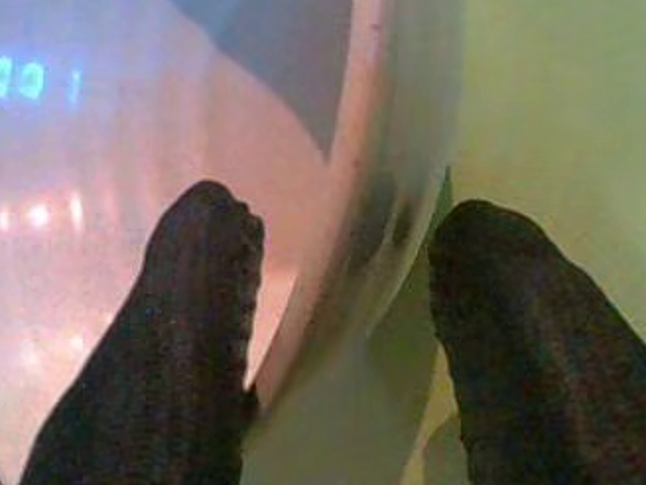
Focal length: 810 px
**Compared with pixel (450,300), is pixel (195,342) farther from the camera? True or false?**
False

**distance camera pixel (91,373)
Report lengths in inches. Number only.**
2.8

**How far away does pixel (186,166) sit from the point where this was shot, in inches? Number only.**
7.2

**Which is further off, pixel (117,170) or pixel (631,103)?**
pixel (117,170)

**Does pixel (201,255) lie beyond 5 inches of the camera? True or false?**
False

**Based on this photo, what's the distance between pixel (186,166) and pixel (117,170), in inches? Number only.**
0.7

